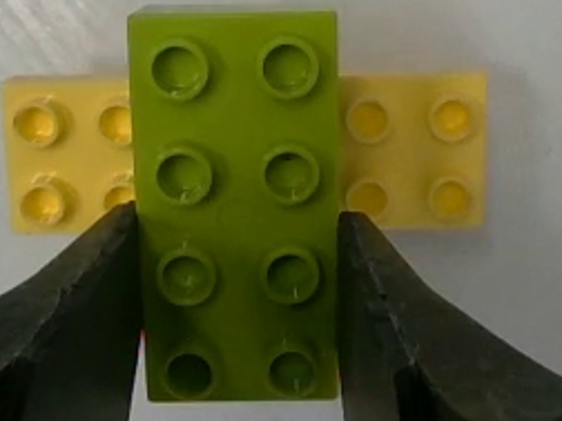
width of the lime-green brick at (233,90):
3.2 cm
longest extent of the lime-green brick at (233,90):
6.4 cm
viewer distance to the yellow brick at (415,125):
16.6 cm
the lime-green brick at (233,90) z distance from camera:
13.7 cm
